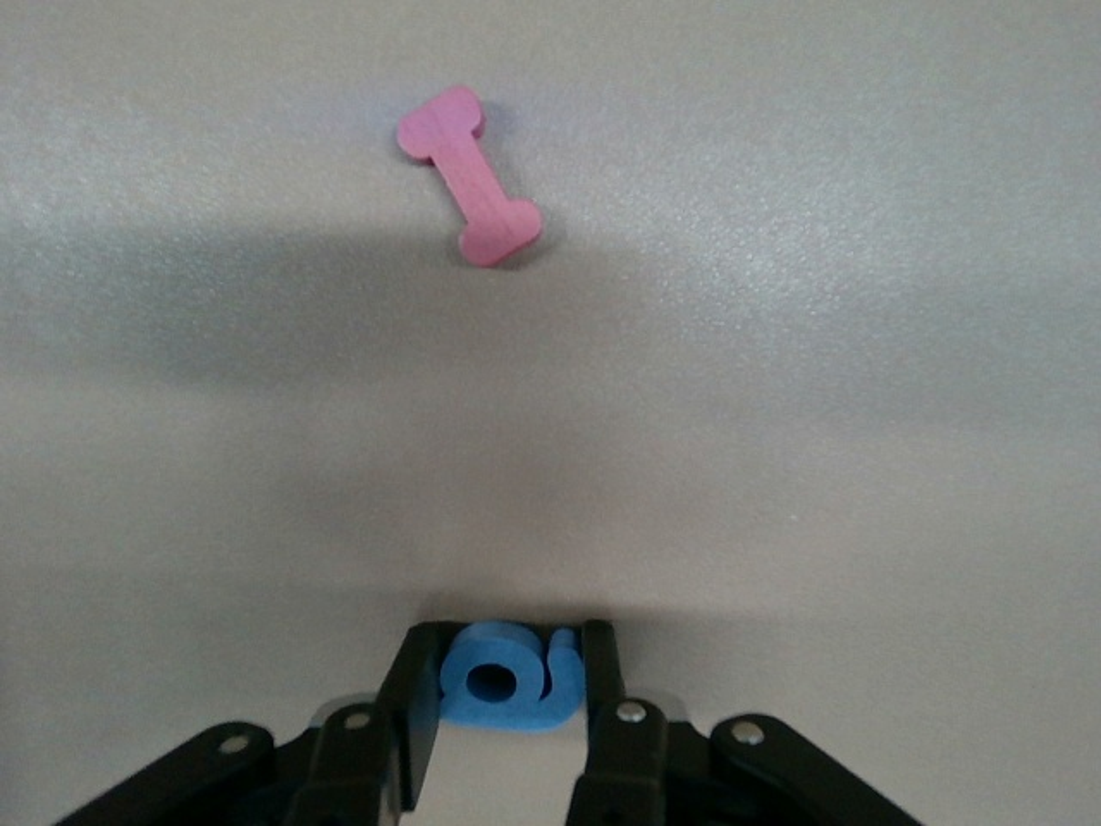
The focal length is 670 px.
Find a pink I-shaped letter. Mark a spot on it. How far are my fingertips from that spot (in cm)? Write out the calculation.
Where the fingertips would meet: pixel (510, 658), depth: about 16.4 cm
Pink I-shaped letter: pixel (437, 133), depth: about 12.5 cm
Ahead = object depth - fingertip depth = 12.5 - 16.4 = -3.9 cm
Right of the fingertips: about -1.1 cm
Down from the fingertips: about -11.3 cm
Distance = sqrt(ahead^2 + right^2 + down^2) = sqrt((-3.9)^2 + (-1.1)^2 + (-11.3)^2) = 12.0 cm
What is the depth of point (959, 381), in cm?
13.9
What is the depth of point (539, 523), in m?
0.15
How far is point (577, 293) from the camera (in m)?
0.14
